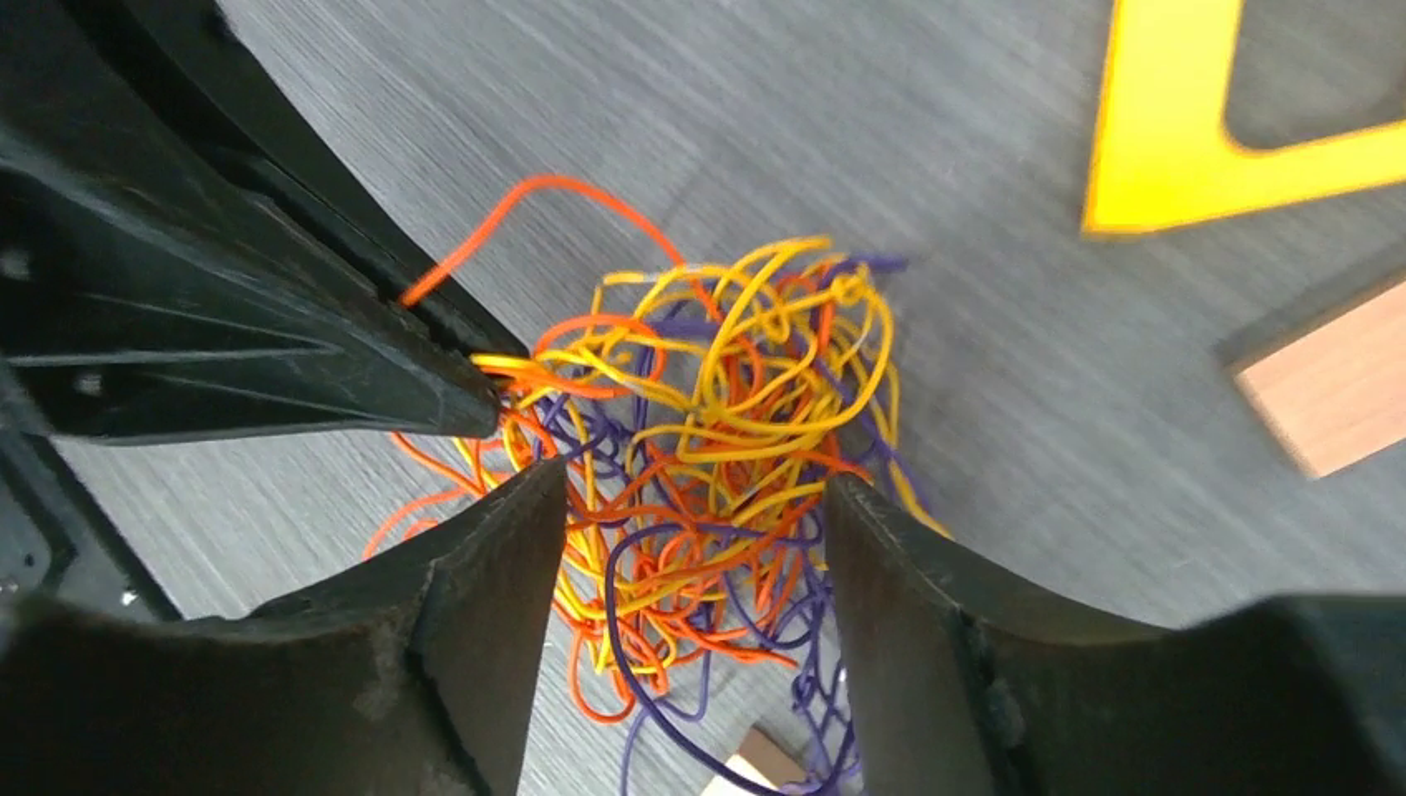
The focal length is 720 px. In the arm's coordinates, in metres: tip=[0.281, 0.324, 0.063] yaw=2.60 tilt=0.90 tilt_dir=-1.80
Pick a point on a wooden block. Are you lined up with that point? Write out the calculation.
Wooden block: at (1325, 388)
Where the gripper would land if lowered vertically: (719, 471)
Error right in the image ≈ 0.119 m
Error up in the image ≈ 0.020 m
Image right, in the arm's axes = (cos(yaw), sin(yaw)) = (cos(2.60), sin(2.60)) = (-0.857, 0.516)
Image up, in the arm's axes = (-sin(yaw), cos(yaw)) = (-0.516, -0.857)
Move = error right × image right + error up × image up = 0.119 × (-0.857, 0.516) + 0.020 × (-0.516, -0.857) = (-0.112, 0.044) m
Target = tip + move = (0.281, 0.324) + (-0.112, 0.044) = (0.169, 0.368) m
Length of the move = √((-0.112)² + 0.044²) = 0.120 m
Lined up (within 0.02 m)? 0.120 ≥ 0.02, so no
